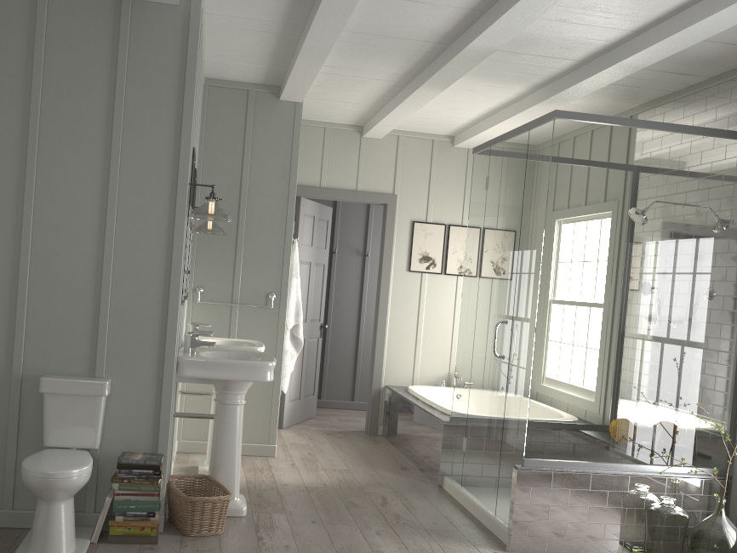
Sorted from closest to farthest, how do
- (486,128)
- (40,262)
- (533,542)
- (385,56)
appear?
(40,262) → (533,542) → (385,56) → (486,128)

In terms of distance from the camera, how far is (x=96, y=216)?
368 centimetres

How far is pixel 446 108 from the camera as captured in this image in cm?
599

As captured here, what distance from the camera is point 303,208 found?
6.81 metres

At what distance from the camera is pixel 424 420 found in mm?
5675

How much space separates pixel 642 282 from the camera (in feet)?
13.8

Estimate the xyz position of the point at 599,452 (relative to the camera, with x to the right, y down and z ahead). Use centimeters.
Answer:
(125, 96, 417)

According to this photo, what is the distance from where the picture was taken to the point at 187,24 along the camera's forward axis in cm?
378

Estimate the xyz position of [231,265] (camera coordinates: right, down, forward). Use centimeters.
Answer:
(-102, -9, 557)

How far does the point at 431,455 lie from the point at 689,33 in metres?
3.14

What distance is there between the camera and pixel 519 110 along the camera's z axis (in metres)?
5.58

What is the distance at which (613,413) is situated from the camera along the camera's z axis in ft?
13.7

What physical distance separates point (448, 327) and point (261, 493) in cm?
289

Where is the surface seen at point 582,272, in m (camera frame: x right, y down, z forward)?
(1.14, -0.02, 4.15)

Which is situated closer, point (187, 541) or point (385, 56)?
point (187, 541)

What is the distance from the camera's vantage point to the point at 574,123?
13.6 ft

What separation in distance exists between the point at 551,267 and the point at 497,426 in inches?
40.2

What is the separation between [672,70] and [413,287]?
2955mm

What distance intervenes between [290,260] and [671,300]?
2656mm

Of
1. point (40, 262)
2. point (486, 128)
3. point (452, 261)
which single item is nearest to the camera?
point (40, 262)

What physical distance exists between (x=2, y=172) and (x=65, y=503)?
5.35ft

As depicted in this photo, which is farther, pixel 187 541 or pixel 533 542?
pixel 533 542

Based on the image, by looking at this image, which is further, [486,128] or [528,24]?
[486,128]
